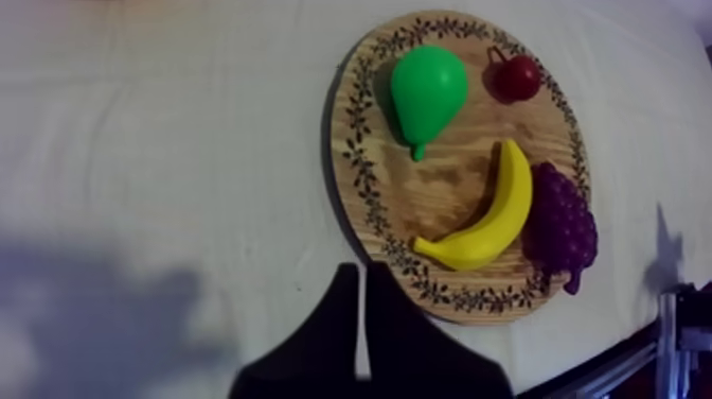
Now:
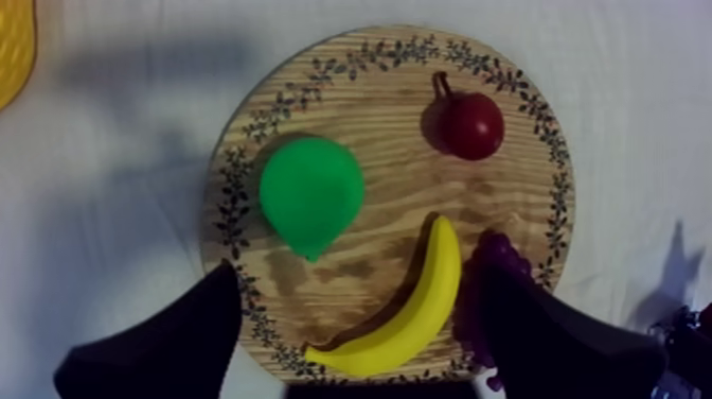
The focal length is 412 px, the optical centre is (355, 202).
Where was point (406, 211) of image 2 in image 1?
[479, 136]
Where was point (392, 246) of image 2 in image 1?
[472, 162]
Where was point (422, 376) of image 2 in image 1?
[506, 291]
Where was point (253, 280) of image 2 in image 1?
[371, 165]
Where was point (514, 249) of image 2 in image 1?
[557, 177]
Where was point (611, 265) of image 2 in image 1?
[619, 222]
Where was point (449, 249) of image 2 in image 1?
[517, 162]
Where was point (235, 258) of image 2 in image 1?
[358, 141]
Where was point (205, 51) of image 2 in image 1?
out of view
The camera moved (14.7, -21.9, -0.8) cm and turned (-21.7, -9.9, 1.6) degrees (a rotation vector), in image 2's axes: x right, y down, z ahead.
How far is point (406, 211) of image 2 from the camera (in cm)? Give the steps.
Match in image 1: (479, 136)
Lens distortion: small
Without the rotation = (479, 136) rotated by (21.7, 9.9, -1.6) degrees = (585, -63)
Shift in y = -63 − 211 = -274 px
Pixels from centre = -63 − 202 = -265 px
Depth = (focal length × move down − pixels from centre × move ahead) / shift = (412 × (-21.9) − (-265) × (-0.8)) / (-274) = (-9022.8 − 212) / (-274) = -9234.8 / (-274) = 33.7 cm
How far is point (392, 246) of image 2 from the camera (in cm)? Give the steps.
Match in image 1: (472, 162)
Lens distortion: small
Without the rotation = (472, 162) rotated by (21.7, 9.9, -1.6) degrees = (572, -26)
Shift in y = -26 − 246 = -272 px
Pixels from centre = -26 − 202 = -228 px
Depth = (focal length × move down − pixels from centre × move ahead) / shift = (412 × (-21.9) − (-228) × (-0.8)) / (-272) = (-9022.8 − 182.4) / (-272) = -9205.2 / (-272) = 33.8 cm
